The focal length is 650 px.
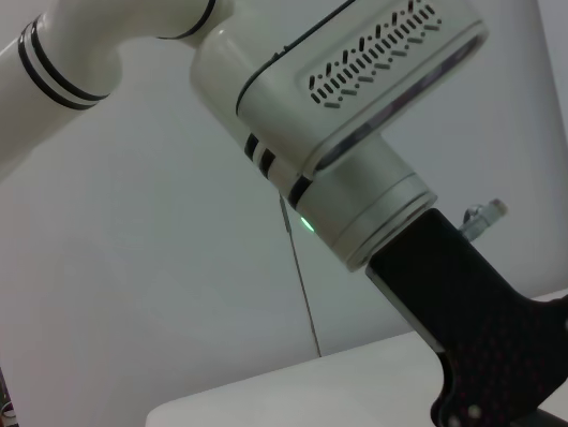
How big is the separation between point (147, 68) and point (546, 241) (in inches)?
21.62

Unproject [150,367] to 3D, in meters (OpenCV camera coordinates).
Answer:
(-0.164, 0.189, 0.795)

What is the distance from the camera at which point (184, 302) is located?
0.791 m

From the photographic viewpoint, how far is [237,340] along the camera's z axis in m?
0.805

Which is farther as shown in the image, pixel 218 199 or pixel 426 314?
pixel 218 199

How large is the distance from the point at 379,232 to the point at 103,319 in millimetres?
534

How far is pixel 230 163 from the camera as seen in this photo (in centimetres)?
78.0

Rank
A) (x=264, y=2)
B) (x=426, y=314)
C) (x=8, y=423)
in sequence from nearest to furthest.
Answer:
(x=426, y=314)
(x=264, y=2)
(x=8, y=423)

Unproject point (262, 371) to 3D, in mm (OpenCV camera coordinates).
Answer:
(-28, 199, 812)

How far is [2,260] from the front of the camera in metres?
0.762

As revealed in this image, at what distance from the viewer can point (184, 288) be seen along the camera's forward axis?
789mm

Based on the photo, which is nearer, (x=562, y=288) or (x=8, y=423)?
(x=562, y=288)

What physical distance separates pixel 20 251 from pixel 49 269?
0.127 ft

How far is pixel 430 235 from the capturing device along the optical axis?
0.330m

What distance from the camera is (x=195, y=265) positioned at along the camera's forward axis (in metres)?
0.787

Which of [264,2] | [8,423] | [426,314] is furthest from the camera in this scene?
[8,423]

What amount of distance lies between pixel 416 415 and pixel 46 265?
0.453 metres

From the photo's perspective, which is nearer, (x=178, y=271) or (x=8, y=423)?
(x=178, y=271)

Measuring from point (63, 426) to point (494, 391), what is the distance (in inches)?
24.63

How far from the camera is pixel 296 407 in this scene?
2.238 ft

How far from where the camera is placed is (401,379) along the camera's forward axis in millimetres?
692

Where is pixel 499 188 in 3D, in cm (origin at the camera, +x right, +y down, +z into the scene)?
(27.6, -3.2, 83.7)

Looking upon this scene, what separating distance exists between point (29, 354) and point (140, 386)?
13.8 cm
